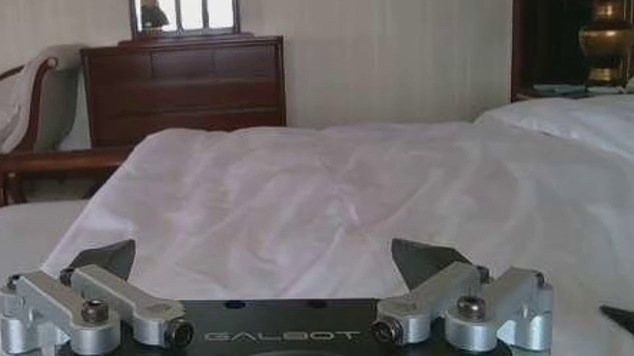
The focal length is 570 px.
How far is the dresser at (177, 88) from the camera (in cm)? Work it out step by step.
Real span: about 115.4 cm
Opposite edges: (86, 97), (284, 78)
Span in the image = sqrt((284 - 86)^2 + (97 - 78)^2) = 199 px
Depth = focal length * real span / span in the image = 570 * 115.4 / 199 = 330.5 cm
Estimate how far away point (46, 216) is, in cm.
160.3
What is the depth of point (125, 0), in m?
3.65
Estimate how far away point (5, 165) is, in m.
1.78
